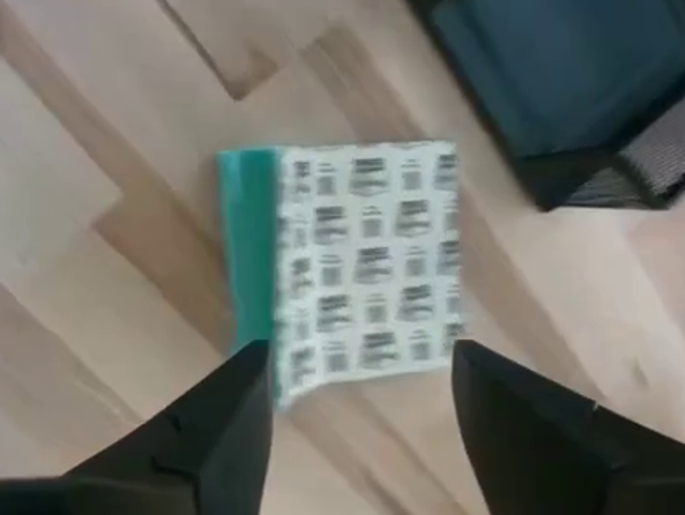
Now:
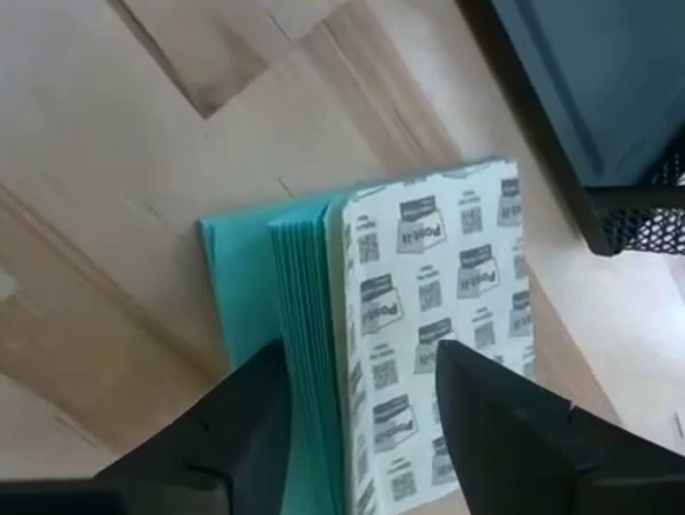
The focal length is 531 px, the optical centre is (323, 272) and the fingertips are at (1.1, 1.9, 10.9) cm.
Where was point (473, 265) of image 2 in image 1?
[411, 213]
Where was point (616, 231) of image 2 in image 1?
[558, 192]
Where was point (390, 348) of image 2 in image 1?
[338, 259]
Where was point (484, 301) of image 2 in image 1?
[417, 241]
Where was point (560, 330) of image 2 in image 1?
[514, 275]
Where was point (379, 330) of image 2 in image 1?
[330, 243]
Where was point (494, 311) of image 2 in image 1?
[426, 250]
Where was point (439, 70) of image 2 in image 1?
[404, 72]
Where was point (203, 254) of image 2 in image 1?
[217, 171]
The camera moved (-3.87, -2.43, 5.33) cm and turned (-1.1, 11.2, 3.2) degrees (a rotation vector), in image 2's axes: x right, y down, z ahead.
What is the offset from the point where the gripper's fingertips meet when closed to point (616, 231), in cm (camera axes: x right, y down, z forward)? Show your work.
In image 1: (558, 192)
Lens distortion: small
With the camera's turn undone = (558, 192) rotated by (1.1, -11.2, -3.2) degrees = (438, 177)
Shift in x = 438 - 616 = -178 px
Pixels from centre = 438 - 323 = 115 px
Depth = (focal length * move right - pixels from centre * move ahead) / shift = (531 * (-3.87) - 115 * 5.33) / (-178) = (-2054.97 - 612.95) / (-178) = -2667.92 / (-178) = 15.0 cm
Right of the camera = (x - centre x) * depth / focal length = (616 - 323) * 15.0 / 531 = 8.3 cm
Down from the camera = (y - centre y) * depth / focal length = (231 - 272) * 15.0 / 531 = -1.2 cm
From the fingertips = (right, down, depth) - fingertips = (8.3, -1.2, 15.0) - (1.1, 1.9, 10.9) = (7.2, -3.1, 4.1) cm
Is that point where the fingertips would close? no
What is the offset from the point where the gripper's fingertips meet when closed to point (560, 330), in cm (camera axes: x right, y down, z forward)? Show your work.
In image 1: (514, 275)
Lens distortion: small
With the camera's turn undone = (514, 275) rotated by (1.1, -11.2, -3.2) degrees = (403, 258)
Shift in x = 403 - 560 = -157 px
Pixels from centre = 403 - 323 = 80 px
Depth = (focal length * move right - pixels from centre * move ahead) / shift = (531 * (-3.87) - 80 * 5.33) / (-157) = (-2054.97 - 426.4) / (-157) = -2481.37 / (-157) = 15.8 cm
Right of the camera = (x - centre x) * depth / focal length = (560 - 323) * 15.8 / 531 = 7.1 cm
Down from the camera = (y - centre y) * depth / focal length = (330 - 272) * 15.8 / 531 = 1.7 cm
From the fingertips = (right, down, depth) - fingertips = (7.1, 1.7, 15.8) - (1.1, 1.9, 10.9) = (6.0, -0.2, 4.9) cm
Is that point where the fingertips would close? no
